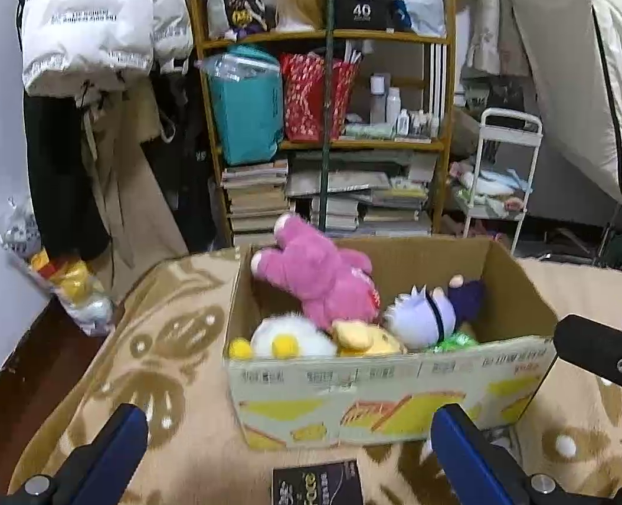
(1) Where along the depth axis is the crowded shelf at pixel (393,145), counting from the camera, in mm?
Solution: 994
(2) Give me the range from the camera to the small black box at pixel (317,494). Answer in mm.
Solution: 210
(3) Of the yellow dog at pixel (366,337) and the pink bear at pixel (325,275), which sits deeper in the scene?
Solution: pink bear
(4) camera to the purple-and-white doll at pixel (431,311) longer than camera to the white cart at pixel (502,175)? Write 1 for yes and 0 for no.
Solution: 0
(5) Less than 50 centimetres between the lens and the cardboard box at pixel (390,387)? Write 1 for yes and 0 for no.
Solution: 1
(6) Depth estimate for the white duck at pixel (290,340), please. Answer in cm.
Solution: 20.4
